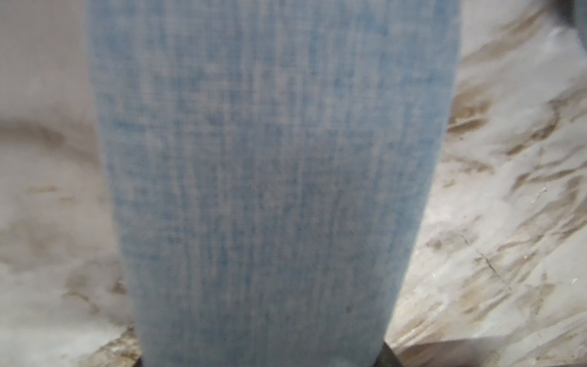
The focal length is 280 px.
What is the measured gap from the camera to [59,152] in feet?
0.199

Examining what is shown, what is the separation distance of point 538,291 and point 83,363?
0.601 ft

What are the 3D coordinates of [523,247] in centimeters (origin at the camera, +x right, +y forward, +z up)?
(8.6, 11.4, -2.3)

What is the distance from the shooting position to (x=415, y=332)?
123 millimetres

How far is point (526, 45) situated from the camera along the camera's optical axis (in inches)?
3.05

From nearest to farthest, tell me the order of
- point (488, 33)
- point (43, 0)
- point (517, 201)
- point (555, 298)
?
point (43, 0) < point (488, 33) < point (517, 201) < point (555, 298)

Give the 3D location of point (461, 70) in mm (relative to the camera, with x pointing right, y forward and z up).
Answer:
(42, 76, 27)

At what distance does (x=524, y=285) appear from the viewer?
125mm

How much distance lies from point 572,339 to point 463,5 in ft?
0.570

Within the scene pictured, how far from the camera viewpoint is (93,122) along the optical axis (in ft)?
0.200

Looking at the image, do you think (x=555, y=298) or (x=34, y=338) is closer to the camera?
(x=34, y=338)

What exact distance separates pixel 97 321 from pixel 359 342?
0.081 meters

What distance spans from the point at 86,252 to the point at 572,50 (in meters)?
0.142

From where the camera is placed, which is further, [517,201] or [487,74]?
[517,201]

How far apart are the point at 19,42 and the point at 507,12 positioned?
0.109 meters

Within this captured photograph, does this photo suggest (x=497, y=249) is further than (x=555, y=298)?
No

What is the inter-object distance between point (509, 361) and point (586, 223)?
0.258ft

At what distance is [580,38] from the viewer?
3.14 inches

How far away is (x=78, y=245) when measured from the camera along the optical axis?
0.235ft

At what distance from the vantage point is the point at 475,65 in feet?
0.251

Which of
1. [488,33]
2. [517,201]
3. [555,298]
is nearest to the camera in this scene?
[488,33]

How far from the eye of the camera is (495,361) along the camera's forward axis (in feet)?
0.487

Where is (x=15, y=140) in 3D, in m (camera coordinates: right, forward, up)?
(-0.064, 0.057, 0.009)
